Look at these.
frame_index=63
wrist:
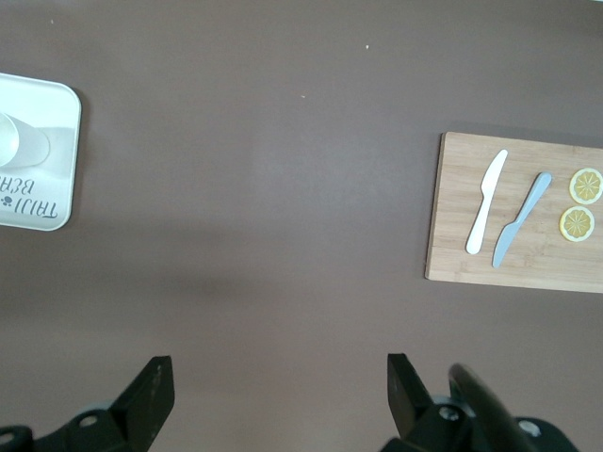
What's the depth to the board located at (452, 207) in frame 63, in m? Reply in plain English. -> The camera is separated from the board located at (452, 207) in frame 63 by 0.58 meters.
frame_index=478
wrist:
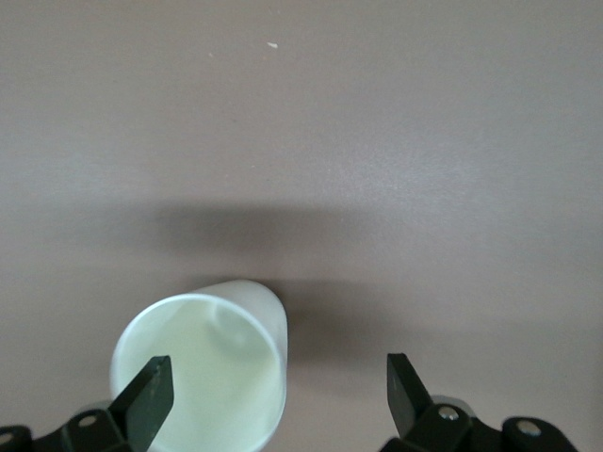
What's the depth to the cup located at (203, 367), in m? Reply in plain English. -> In this image, the depth of the cup located at (203, 367) is roughly 0.21 meters.
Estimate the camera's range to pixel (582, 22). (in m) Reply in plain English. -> Pixel (582, 22) lies at roughly 0.21 meters from the camera.
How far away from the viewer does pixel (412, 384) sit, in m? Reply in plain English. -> Judging by eye, pixel (412, 384) is 0.12 meters from the camera.
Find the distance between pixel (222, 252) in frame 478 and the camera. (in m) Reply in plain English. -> Relative to the camera, pixel (222, 252) in frame 478 sits at a depth of 0.24 meters.
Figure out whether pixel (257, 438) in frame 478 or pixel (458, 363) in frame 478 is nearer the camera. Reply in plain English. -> Comparing pixel (458, 363) in frame 478 with pixel (257, 438) in frame 478, the nearer to the camera is pixel (257, 438) in frame 478.
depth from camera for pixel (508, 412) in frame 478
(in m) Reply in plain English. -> The camera sees pixel (508, 412) in frame 478 at a depth of 0.23 meters.
